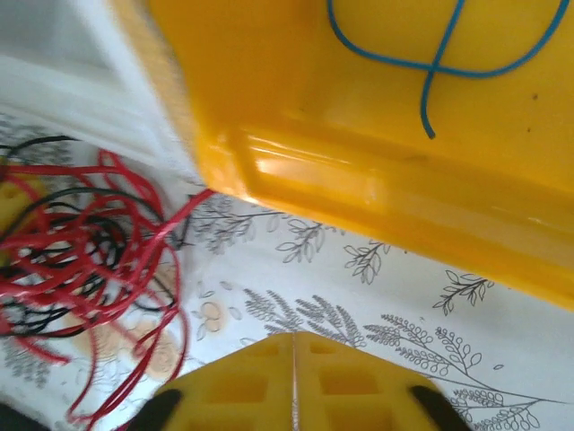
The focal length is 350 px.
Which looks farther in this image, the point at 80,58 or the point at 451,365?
the point at 80,58

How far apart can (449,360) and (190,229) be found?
0.109 metres

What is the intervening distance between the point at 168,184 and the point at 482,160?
0.385ft

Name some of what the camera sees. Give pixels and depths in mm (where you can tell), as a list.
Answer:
- blue cable (431, 67)
- yellow bin (358, 180): 76 mm

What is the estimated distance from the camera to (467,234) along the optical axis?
0.074 m

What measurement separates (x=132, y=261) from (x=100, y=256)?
0.64 inches

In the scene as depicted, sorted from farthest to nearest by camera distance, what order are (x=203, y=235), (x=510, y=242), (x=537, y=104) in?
(x=203, y=235) → (x=537, y=104) → (x=510, y=242)

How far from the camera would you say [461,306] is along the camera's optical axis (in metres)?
0.114

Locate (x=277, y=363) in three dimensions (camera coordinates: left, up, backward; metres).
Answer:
(0.003, -0.031, -0.073)

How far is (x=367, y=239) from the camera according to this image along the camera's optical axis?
4.78 inches

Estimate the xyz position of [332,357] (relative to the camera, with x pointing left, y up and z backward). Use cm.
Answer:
(-0.9, -3.0, -7.5)

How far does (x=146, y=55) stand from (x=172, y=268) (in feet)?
0.350

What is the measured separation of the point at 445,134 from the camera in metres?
0.104

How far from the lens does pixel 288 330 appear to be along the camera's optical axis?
0.455 feet

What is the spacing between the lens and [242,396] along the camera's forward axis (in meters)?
0.071

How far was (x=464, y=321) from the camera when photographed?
4.51 inches

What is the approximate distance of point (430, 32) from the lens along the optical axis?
10.0cm

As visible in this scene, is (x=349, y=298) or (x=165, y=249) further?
(x=165, y=249)
